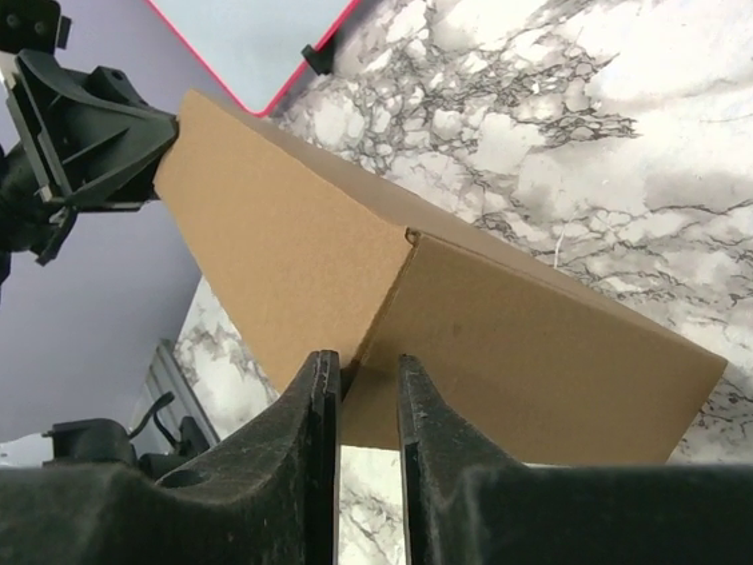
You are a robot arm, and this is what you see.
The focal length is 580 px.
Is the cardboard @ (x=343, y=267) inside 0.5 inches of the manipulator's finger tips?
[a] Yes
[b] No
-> b
